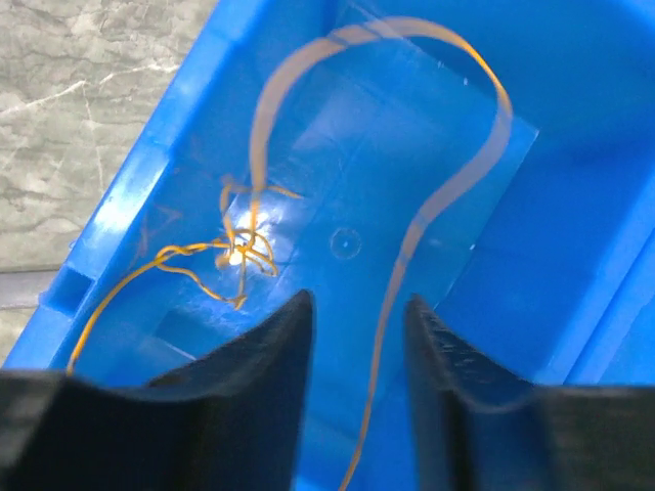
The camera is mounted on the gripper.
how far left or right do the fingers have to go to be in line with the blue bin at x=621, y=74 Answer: 9.9 cm to the right.
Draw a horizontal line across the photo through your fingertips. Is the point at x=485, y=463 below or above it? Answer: Below.
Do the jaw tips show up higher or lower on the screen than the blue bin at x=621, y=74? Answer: Lower.
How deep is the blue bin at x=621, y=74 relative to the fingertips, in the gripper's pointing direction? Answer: ~7.7 cm.
